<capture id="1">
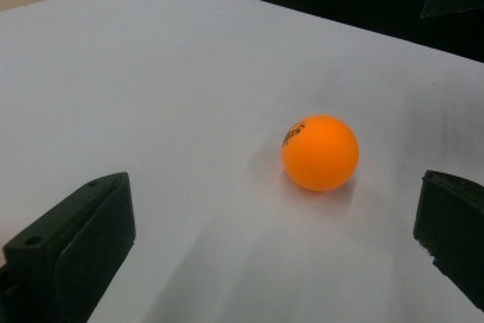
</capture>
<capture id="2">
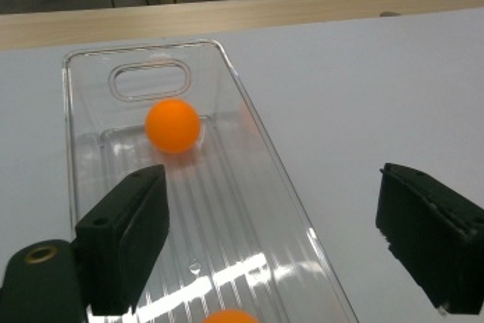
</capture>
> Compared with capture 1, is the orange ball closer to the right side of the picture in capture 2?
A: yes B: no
B
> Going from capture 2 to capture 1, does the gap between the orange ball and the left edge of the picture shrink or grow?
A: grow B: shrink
A
